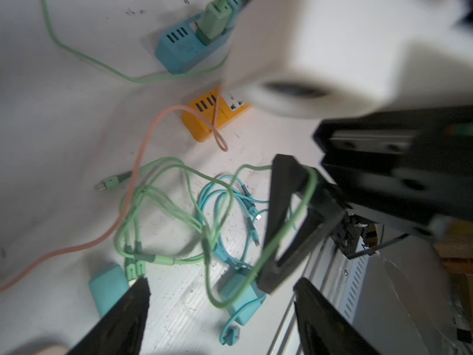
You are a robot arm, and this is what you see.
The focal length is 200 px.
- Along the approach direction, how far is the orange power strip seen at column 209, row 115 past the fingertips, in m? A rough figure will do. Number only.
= 0.22
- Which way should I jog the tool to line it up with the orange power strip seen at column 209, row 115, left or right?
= left
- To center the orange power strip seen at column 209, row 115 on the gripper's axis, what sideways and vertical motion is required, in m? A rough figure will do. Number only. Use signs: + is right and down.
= (-0.02, -0.03)
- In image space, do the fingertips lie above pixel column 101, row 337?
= yes
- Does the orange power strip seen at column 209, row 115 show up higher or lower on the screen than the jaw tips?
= higher
